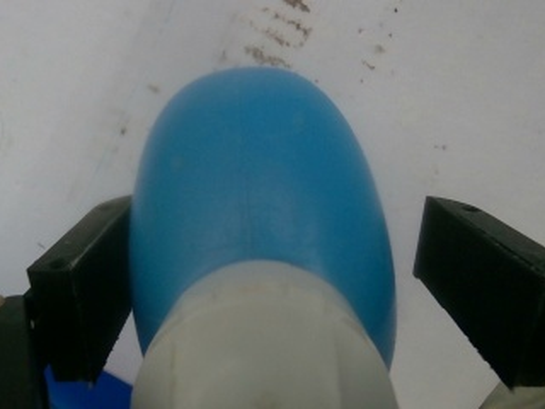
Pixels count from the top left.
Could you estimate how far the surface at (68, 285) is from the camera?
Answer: Maybe 66 millimetres.
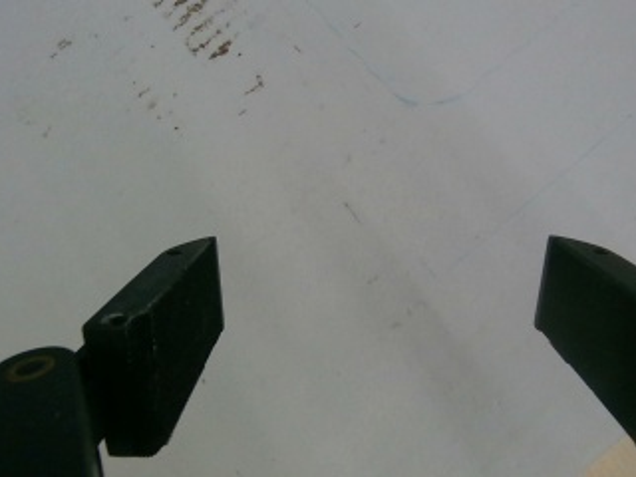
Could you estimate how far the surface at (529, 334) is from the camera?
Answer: Maybe 219 millimetres.
